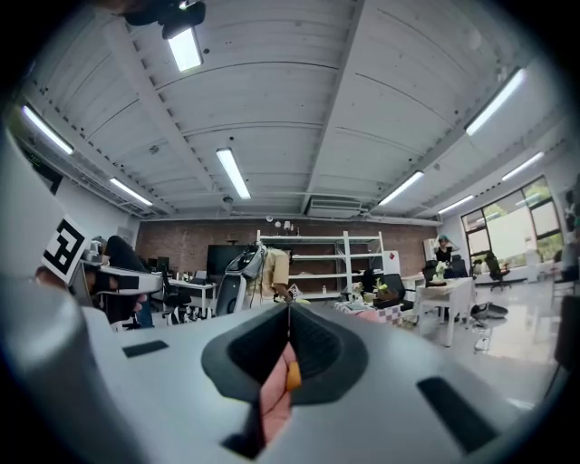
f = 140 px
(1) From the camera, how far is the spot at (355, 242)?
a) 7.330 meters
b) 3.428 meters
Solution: b) 3.428 meters
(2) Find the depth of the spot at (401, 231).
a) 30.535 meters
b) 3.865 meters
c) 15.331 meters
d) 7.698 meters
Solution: b) 3.865 meters
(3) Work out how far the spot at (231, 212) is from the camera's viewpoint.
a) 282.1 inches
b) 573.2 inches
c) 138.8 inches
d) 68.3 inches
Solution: c) 138.8 inches
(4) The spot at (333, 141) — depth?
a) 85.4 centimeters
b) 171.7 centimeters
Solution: b) 171.7 centimeters
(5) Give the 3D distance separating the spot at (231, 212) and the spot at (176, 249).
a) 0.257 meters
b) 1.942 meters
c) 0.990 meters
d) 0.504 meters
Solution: b) 1.942 meters
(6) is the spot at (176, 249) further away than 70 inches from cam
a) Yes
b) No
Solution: a) Yes
